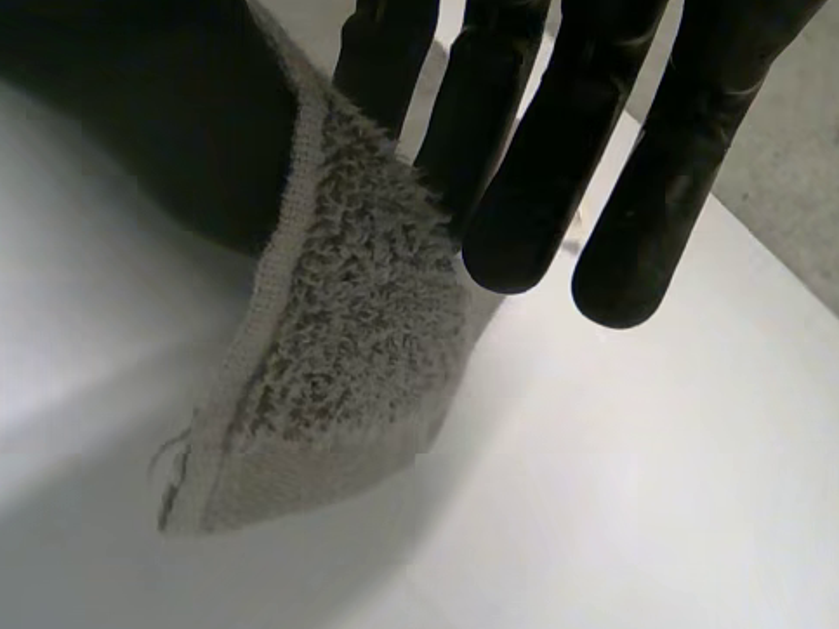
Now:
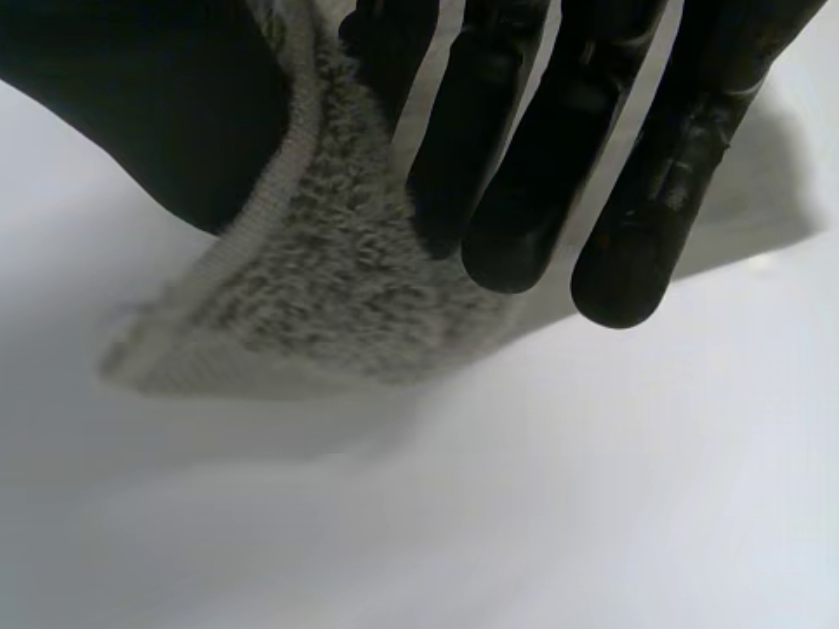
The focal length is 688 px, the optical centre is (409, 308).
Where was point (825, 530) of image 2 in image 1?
[765, 525]
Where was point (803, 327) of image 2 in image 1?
[659, 336]
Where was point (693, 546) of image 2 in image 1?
[659, 607]
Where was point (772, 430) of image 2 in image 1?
[676, 447]
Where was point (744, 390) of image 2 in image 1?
[635, 419]
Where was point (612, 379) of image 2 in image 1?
[508, 465]
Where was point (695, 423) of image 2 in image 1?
[606, 474]
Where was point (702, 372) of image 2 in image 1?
[591, 419]
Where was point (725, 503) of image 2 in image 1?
[667, 544]
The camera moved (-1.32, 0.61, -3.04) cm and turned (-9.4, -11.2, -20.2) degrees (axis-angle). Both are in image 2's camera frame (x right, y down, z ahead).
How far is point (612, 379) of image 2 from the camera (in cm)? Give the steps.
In image 1: (508, 465)
Lens distortion: small
With the camera's turn undone = (508, 465) rotated by (9.4, 11.2, 20.2) degrees = (601, 404)
Parallax in y = 404 - 379 = 25 px
Pixels from centre = 404 - 308 = 96 px
Depth = (focal length · move down - pixels from centre · move ahead) / parallax = (688 · 0.61 - 96 · (-3.04)) / 25 = (419.68 - (-291.84)) / 25 = 711.52 / 25 = 28.5 cm
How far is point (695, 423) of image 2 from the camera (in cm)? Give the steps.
In image 1: (606, 474)
Lens distortion: small
With the camera's turn undone = (606, 474) rotated by (9.4, 11.2, 20.2) degrees = (695, 451)
Parallax in y = 451 - 423 = 28 px
Pixels from centre = 451 - 308 = 143 px
Depth = (focal length · move down - pixels from centre · move ahead) / parallax = (688 · 0.61 - 143 · (-3.04)) / 28 = (419.68 - (-434.72)) / 28 = 854.4 / 28 = 30.5 cm
